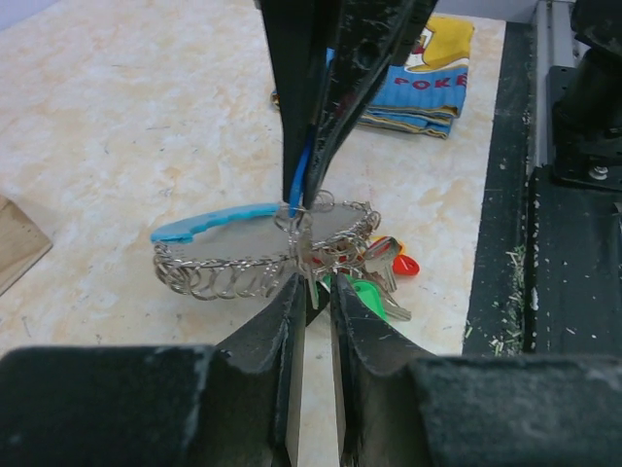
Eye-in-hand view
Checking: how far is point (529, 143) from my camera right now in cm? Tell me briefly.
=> From the viewpoint of this photo, point (529, 143) is 39 cm away.
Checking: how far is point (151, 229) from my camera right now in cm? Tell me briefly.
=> From the viewpoint of this photo, point (151, 229) is 31 cm away.
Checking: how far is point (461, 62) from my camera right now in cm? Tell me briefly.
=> From the viewpoint of this photo, point (461, 62) is 41 cm away.
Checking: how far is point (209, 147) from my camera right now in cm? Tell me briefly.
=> From the viewpoint of this photo, point (209, 147) is 38 cm away.
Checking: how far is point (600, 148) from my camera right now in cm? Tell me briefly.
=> From the viewpoint of this photo, point (600, 148) is 33 cm away.
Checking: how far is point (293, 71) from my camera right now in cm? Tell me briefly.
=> From the viewpoint of this photo, point (293, 71) is 13 cm away.
